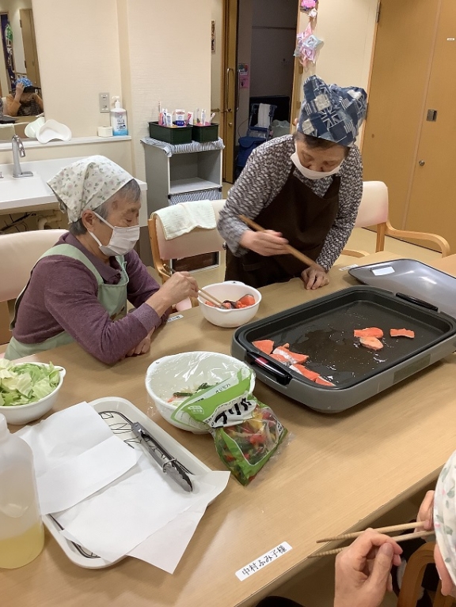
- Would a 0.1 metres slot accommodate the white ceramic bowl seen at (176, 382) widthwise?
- No.
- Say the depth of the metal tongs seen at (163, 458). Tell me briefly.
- Maybe 1.40 metres.
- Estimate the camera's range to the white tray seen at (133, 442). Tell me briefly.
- 1.46 metres from the camera.
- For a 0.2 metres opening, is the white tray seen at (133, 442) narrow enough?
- No.
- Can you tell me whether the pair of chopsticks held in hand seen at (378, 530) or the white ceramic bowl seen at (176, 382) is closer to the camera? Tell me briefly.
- The pair of chopsticks held in hand is closer to the camera.
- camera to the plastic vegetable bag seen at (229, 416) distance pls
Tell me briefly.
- Looks like 1.41 metres.
